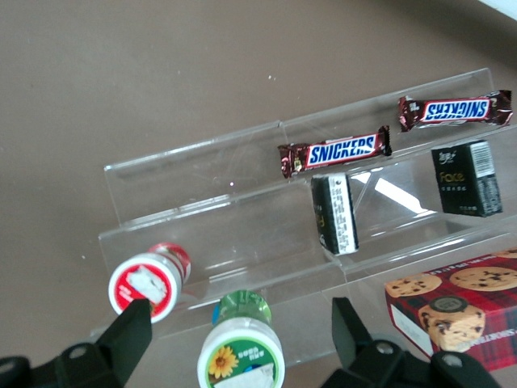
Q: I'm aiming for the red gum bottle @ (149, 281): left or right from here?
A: left
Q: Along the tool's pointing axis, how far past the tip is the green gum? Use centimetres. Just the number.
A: 3.1
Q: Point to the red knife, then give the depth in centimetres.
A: can't see any red knife
